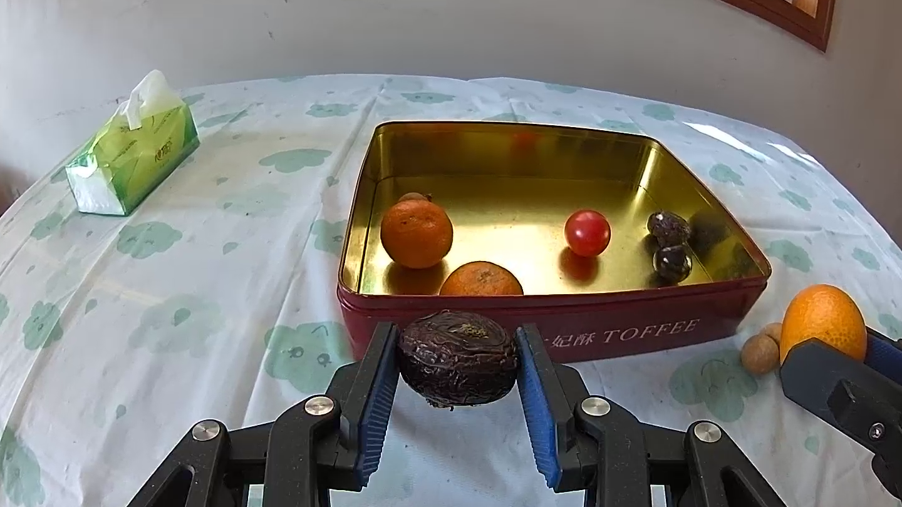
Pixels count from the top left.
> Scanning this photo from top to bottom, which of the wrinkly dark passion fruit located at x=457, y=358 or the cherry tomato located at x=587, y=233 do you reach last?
the wrinkly dark passion fruit
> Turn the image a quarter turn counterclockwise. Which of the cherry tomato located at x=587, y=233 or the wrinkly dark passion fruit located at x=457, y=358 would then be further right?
the wrinkly dark passion fruit
